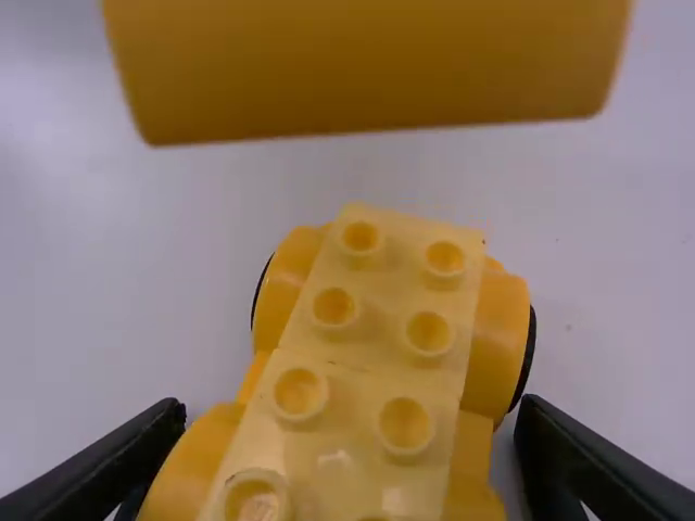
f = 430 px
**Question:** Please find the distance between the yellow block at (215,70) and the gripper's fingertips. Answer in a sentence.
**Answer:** The distance from the fingertips to the yellow block at (215,70) is 8.6 cm.

